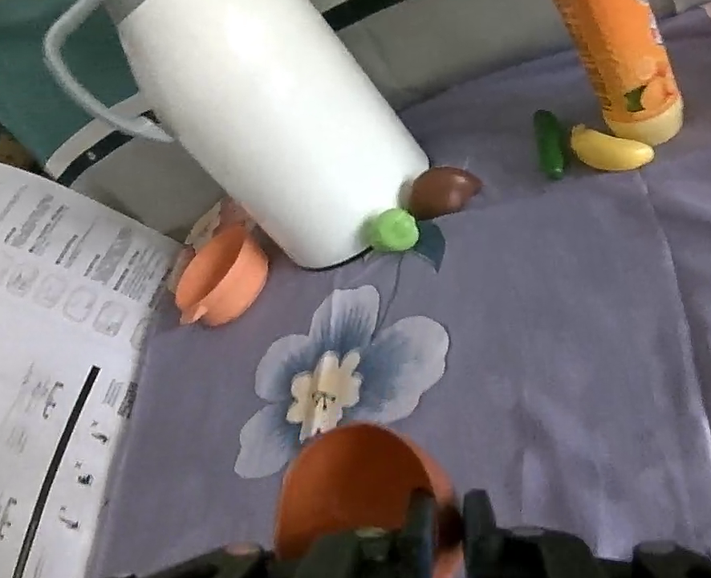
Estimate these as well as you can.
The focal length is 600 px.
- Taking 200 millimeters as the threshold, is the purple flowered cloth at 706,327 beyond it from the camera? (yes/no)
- yes
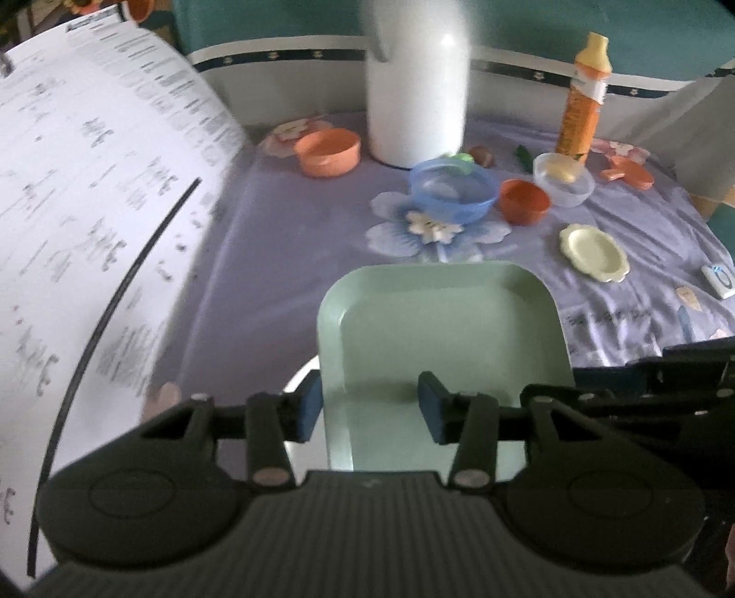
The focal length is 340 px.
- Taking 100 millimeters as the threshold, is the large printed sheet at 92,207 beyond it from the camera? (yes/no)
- yes
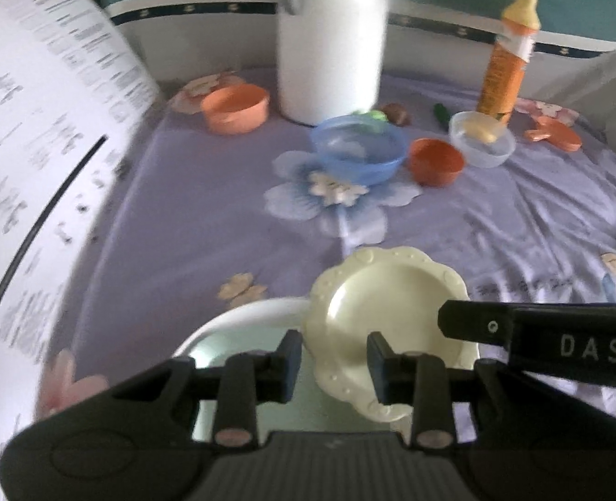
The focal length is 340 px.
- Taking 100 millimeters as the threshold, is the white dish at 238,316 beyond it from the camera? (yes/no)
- yes
